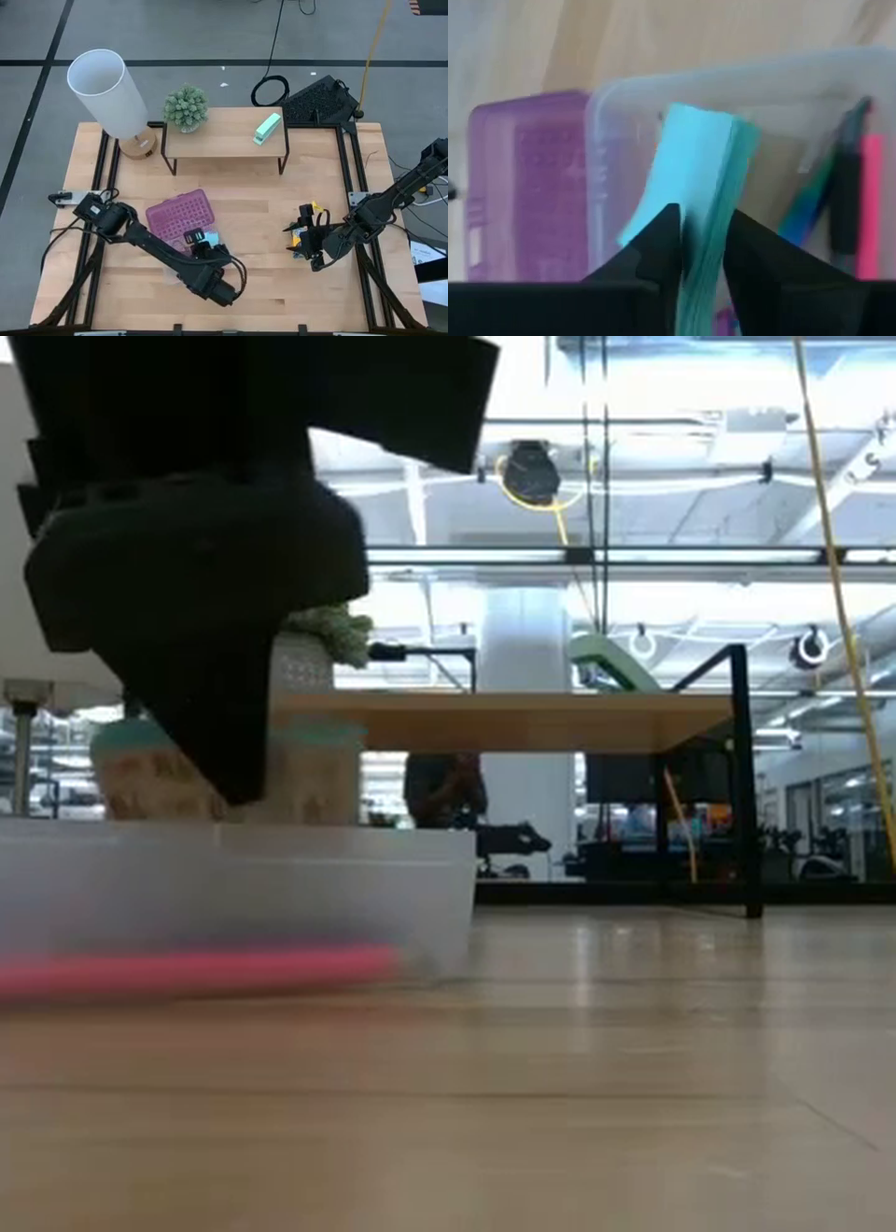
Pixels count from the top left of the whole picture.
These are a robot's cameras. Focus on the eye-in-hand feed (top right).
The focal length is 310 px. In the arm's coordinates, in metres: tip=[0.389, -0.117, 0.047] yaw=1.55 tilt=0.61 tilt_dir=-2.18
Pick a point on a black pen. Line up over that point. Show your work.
Black pen: at (848, 181)
Spot straight below the gripper: (700, 219)
Error right in the image ≈ 0.044 m
Error up in the image ≈ 0.011 m
Image right, in the arm's axes = (cos(yaw), sin(yaw)) = (cos(1.55), sin(1.55)) = (0.021, 1.000)
Image up, in the arm's axes = (-sin(yaw), cos(yaw)) = (-1.000, 0.021)
Move = error right * image right + error up * image up = 0.044 * (0.021, 1.000) + 0.011 * (-1.000, 0.021) = (-0.010, 0.044) m
Goal = tip + move = (0.389, -0.117) + (-0.010, 0.044) = (0.379, -0.073) m
Length of the move = sqrt((-0.010)^2 + 0.044^2) = 0.045 m
Lined up before the move (within 0.02 m)? 0.045 >= 0.02, so no
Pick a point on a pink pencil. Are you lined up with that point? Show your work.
Pink pencil: at (871, 210)
Spot straight below the gripper: (700, 219)
Error right in the image ≈ 0.052 m
Error up in the image ≈ -0.001 m
Image right, in the arm's axes = (cos(yaw), sin(yaw)) = (cos(1.55), sin(1.55)) = (0.021, 1.000)
Image up, in the arm's axes = (-sin(yaw), cos(yaw)) = (-1.000, 0.021)
Move = error right * image right + error up * image up = 0.052 * (0.021, 1.000) + (-0.001) * (-1.000, 0.021) = (0.002, 0.052) m
Goal = tip + move = (0.389, -0.117) + (0.002, 0.052) = (0.391, -0.065) m
Length of the move = sqrt(0.002^2 + 0.052^2) = 0.052 m
Lined up (within 0.02 m)? 0.052 >= 0.02, so no
